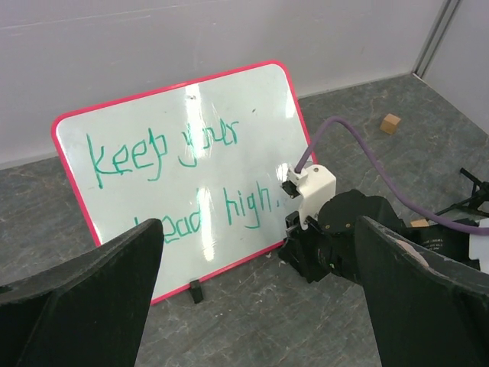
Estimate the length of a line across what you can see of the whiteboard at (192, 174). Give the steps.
Physical size ≈ 27.6 cm
Opposite edges: (165, 88), (223, 270)
Size in pixels = √((223 - 165)² + (270 - 88)²) = 191 px
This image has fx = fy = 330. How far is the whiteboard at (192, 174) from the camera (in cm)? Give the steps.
Distance = focal length × physical size / size in pixels = 330 × 27.6 / 191 = 47.7 cm
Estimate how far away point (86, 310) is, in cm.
8.3
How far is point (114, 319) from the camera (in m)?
0.098
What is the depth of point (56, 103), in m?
0.602
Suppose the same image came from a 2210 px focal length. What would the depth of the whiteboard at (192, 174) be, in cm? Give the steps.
Distance = focal length × physical size / size in pixels = 2210 × 27.6 / 191 = 319.4 cm
